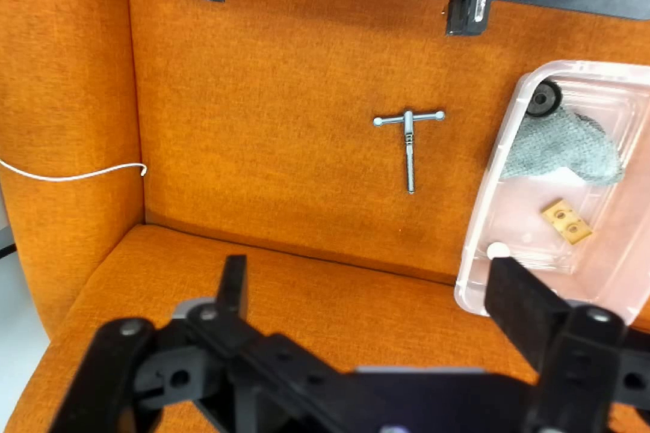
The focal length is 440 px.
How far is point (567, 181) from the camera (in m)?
0.750
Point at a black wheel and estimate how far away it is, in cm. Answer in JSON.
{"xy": [544, 98], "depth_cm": 65.8}
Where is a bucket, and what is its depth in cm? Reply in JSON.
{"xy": [484, 198], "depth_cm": 66.0}
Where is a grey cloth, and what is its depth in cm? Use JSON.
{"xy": [570, 147], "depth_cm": 66.6}
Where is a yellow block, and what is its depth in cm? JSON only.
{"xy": [566, 221], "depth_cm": 76.1}
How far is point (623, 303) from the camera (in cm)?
71.0
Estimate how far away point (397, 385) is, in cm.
9.3
